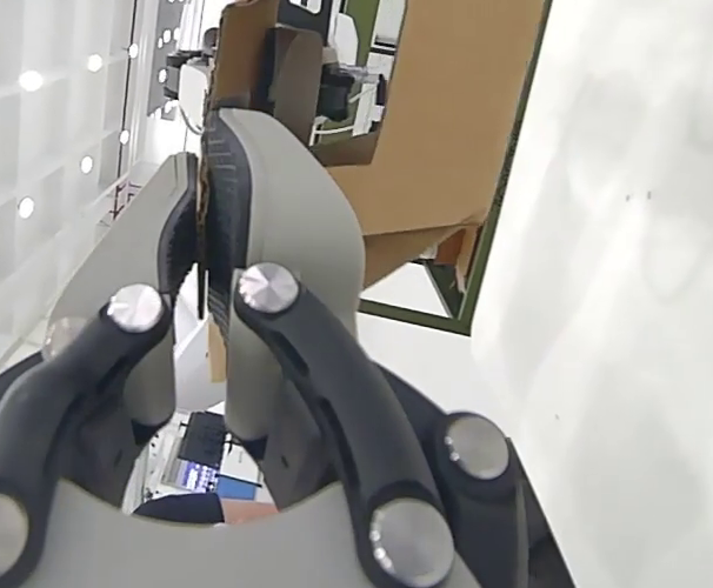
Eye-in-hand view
[request] Judging from the image, how far is the carton seen at x=430, y=46 from pixel x=115, y=179?
Options: 13402 mm | 4146 mm | 7454 mm | 24097 mm
[reply] 7454 mm
[request] Work out how far the carton seen at x=430, y=46 is from the camera's viewpoint.
Options: 128 mm | 49 mm | 207 mm | 79 mm
[reply] 128 mm
[request] What's the range from the camera to pixel x=661, y=153?
Options: 608 mm | 370 mm
[reply] 370 mm
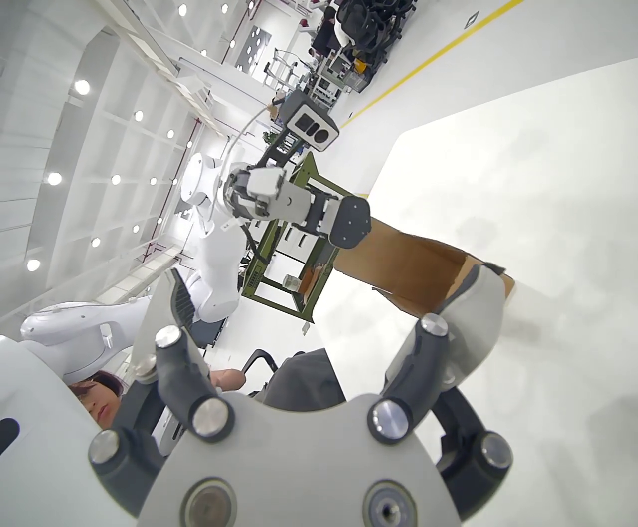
[request] Judging from the image, how far is pixel x=87, y=150 from the carton seen at x=413, y=270?
Options: 3989 mm | 5712 mm
[reply] 5712 mm
[request] Work out how far the carton seen at x=413, y=270 is from the camera's viewpoint.
Options: 178 mm | 309 mm
[reply] 309 mm
[request] What's the range from the camera to pixel x=458, y=231?
Options: 230 mm | 149 mm | 356 mm | 96 mm
[reply] 356 mm
